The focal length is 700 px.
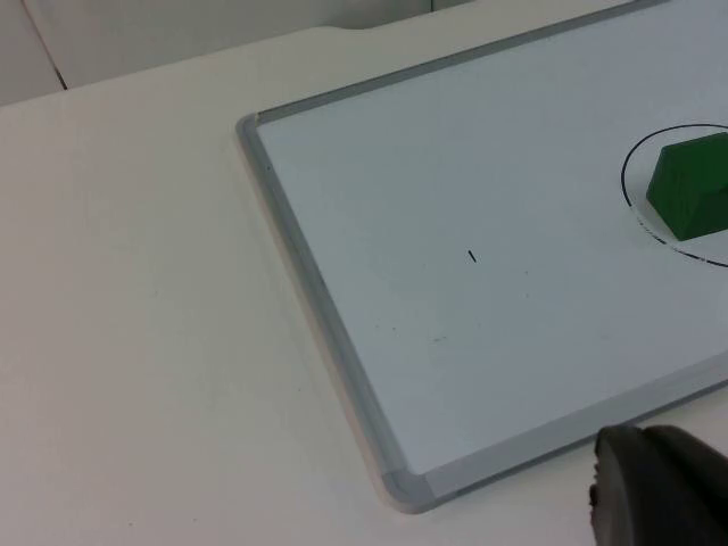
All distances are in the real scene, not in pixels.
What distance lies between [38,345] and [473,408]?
0.978 feet

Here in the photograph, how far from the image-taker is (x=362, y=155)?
58.3cm

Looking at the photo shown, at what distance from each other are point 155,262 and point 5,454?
166 mm

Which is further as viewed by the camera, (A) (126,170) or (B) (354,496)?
(A) (126,170)

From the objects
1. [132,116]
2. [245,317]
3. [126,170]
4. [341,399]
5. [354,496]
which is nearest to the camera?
[354,496]

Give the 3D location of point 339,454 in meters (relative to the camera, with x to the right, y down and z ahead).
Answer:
(-0.017, 0.100, 0.413)

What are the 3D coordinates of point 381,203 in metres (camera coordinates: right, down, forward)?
(0.010, -0.064, 0.544)

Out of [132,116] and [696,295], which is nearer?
[696,295]

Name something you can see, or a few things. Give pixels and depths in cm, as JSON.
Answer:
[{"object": "green cube", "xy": [694, 188], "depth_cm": 46.6}, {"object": "circle", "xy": [626, 171], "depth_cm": 54.5}]

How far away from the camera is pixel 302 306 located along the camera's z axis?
487 millimetres

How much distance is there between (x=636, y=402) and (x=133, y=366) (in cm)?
31.9

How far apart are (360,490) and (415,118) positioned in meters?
0.34

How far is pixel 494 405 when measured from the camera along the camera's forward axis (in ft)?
1.39

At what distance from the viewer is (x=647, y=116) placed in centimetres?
58.5

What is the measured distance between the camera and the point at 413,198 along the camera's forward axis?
0.54m

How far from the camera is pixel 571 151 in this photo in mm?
564

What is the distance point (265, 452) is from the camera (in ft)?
1.37

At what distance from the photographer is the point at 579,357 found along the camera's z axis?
1.444ft
